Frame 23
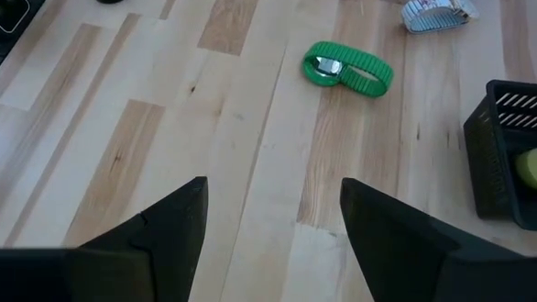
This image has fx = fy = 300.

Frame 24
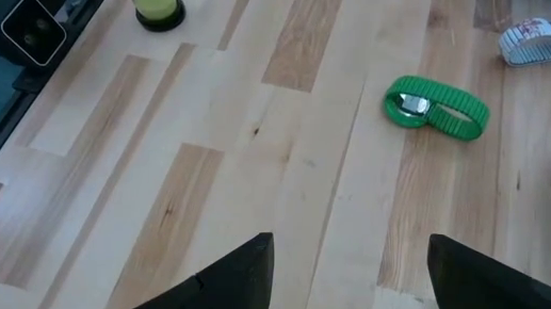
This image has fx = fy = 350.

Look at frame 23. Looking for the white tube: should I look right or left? right
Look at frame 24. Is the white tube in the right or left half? right
